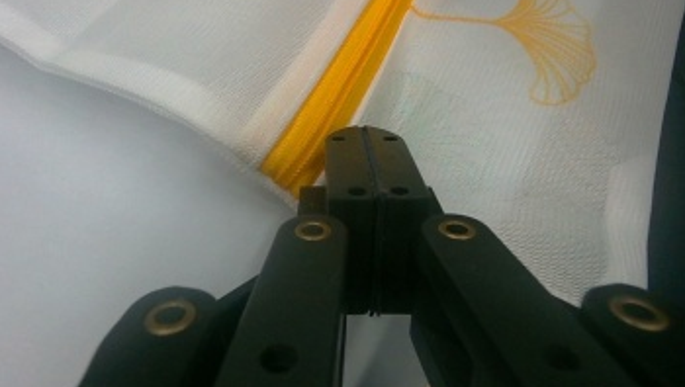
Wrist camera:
[request] For my depth test, please say which of the surface at [45, 288] and the surface at [406, 77] is the farther object.
[reply] surface at [406, 77]
[request] Does the surface at [396, 382] appear closer to the camera than the surface at [382, 110] in this picture?
[reply] Yep
[request] What's the depth of the surface at [92, 290] in this frame? (in centimetres)
[reply] 9.9
[request] what depth is the surface at [132, 300] at
(in centimetres)
[reply] 9.8
